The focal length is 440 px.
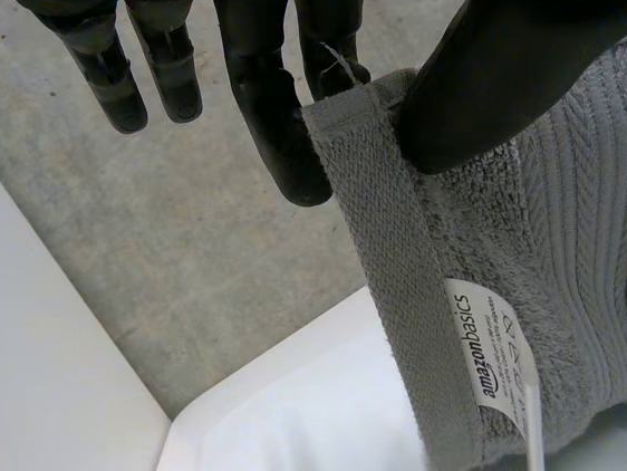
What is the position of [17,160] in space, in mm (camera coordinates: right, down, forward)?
(-404, -103, 593)

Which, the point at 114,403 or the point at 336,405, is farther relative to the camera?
the point at 114,403

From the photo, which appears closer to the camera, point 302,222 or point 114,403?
point 114,403

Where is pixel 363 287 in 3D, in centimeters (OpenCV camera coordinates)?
(7.7, 8.1, 68.0)

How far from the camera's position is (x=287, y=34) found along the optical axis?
2.102 feet

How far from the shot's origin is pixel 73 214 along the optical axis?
0.61m

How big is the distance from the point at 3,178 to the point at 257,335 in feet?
1.35

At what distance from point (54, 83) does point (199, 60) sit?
0.648 ft

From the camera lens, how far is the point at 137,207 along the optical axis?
62.2 centimetres

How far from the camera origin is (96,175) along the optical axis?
24.02 inches

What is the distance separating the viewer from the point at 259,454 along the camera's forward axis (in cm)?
38.3

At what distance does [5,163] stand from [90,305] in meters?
0.22

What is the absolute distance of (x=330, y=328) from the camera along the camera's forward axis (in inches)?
22.94

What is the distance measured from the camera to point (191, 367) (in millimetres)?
645

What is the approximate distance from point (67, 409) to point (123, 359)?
17.2 cm

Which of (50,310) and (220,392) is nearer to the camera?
(50,310)

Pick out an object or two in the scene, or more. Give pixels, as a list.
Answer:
- small white label [491,356]

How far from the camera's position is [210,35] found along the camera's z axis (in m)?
0.62
